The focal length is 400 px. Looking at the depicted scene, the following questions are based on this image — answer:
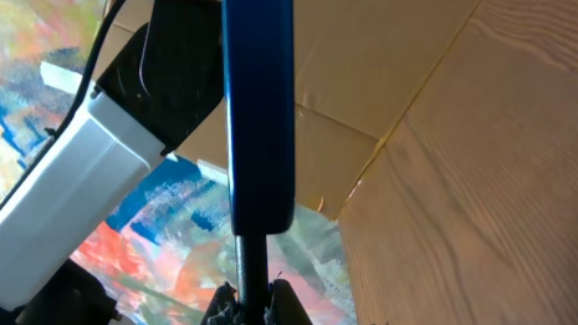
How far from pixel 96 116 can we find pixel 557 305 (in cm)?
40.1

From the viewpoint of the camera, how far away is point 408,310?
0.56 m

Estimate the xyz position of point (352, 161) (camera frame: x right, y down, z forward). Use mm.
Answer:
(131, -2, 874)

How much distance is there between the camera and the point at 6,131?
0.84m

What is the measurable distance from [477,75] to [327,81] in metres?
0.26

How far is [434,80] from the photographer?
0.76 m

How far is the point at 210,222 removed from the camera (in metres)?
0.94

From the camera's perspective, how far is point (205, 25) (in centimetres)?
19.8

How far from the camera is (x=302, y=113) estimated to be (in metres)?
0.82

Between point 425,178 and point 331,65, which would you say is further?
point 331,65

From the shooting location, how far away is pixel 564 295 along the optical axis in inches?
14.59

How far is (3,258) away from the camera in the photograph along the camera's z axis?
0.24m

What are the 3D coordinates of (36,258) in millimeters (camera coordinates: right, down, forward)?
(-166, 63, 246)

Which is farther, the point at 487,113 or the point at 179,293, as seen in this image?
the point at 179,293

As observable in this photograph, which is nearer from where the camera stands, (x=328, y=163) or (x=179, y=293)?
(x=328, y=163)

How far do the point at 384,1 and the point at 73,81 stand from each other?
0.62 m

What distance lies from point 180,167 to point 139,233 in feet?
0.72

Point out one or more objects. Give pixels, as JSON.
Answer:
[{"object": "charger", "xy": [249, 254]}]
